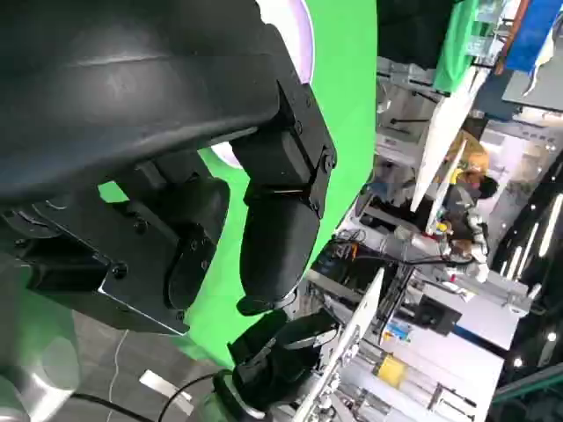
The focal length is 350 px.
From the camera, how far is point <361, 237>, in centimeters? The depth is 290.9cm.
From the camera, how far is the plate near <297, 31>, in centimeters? The depth is 40.6cm.
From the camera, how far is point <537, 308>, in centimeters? The depth is 362.4cm.
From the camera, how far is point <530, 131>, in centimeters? The depth is 410.0cm.
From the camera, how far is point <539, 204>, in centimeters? The depth is 388.2cm.
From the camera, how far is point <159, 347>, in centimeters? The depth is 148.0cm.
